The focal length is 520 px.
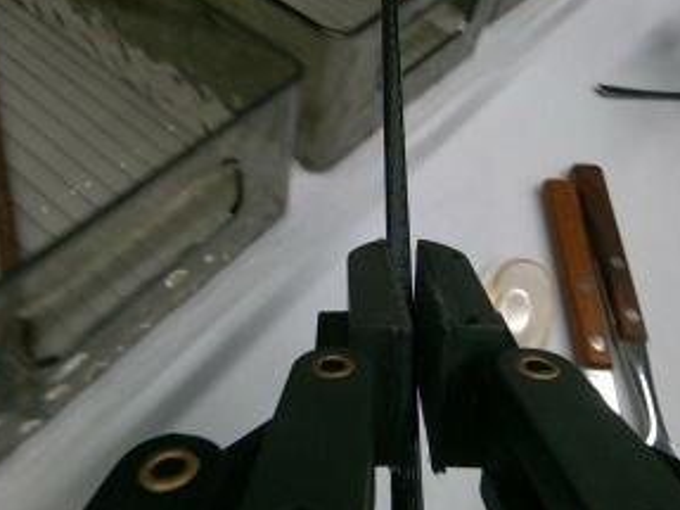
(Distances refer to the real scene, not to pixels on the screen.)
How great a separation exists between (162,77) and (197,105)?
0.075ft

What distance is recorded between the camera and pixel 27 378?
5.91 inches

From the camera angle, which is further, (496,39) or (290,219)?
(496,39)

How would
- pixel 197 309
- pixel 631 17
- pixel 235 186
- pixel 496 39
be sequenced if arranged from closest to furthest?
pixel 235 186 < pixel 197 309 < pixel 496 39 < pixel 631 17

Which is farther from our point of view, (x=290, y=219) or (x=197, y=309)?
(x=290, y=219)

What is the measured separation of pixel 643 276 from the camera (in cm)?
24.2

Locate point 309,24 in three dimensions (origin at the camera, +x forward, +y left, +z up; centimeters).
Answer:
(18.3, 1.1, 8.2)

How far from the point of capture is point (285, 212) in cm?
23.0

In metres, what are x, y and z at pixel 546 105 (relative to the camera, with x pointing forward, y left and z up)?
(0.299, -0.122, 0.089)

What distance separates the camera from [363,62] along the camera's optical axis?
20.6cm

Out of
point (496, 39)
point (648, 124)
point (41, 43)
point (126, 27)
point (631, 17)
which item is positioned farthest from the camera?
point (631, 17)

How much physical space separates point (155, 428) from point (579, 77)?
309 millimetres

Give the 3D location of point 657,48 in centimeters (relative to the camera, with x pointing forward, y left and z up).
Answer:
(34.8, -22.2, 14.4)

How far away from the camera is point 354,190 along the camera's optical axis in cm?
24.6

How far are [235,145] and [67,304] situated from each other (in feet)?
0.219

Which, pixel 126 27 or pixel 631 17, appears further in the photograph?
pixel 631 17

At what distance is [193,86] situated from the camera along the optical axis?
0.224 metres

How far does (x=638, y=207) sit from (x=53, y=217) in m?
0.281

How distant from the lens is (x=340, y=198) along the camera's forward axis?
24.3 centimetres

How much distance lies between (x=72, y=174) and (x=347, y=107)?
0.123 meters

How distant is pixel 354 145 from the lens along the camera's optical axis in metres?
0.254

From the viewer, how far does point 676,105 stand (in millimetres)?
317

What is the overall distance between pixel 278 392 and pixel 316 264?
0.057 m
